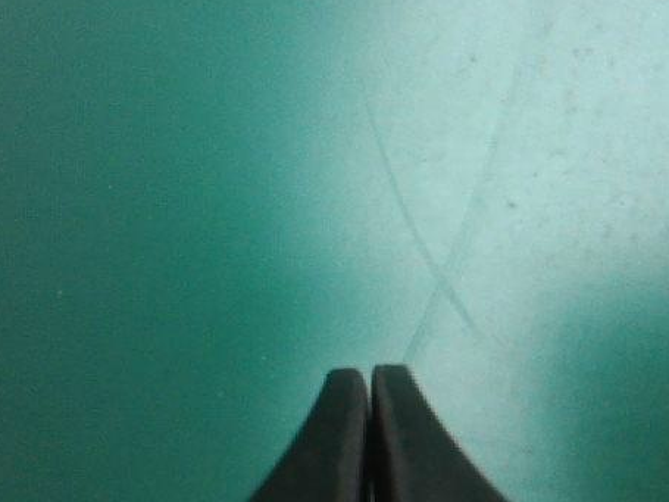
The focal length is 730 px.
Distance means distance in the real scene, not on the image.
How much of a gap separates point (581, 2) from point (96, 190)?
17.3 centimetres

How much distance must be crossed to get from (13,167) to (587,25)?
0.636ft

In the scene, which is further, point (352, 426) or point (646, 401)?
point (646, 401)

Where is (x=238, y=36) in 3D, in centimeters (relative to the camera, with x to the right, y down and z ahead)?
(-3.1, -7.0, 23.7)

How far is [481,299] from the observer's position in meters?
0.247

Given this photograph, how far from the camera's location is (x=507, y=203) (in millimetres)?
246

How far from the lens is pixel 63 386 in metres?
0.238

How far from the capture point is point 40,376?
238mm

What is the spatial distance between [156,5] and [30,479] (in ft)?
0.512

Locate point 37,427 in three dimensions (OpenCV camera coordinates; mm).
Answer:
(-94, 56, 238)

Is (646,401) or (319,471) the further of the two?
(646,401)

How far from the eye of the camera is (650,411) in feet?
0.832

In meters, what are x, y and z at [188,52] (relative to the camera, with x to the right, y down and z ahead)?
(-0.047, -0.064, 0.236)

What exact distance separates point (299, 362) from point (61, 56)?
0.407 feet

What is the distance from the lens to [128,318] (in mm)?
239

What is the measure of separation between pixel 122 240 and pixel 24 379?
53mm

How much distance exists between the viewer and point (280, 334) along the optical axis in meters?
0.243

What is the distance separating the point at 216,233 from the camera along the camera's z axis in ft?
0.785

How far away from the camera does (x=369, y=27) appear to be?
0.239 meters

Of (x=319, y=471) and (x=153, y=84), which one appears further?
(x=153, y=84)

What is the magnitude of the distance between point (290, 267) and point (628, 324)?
119mm
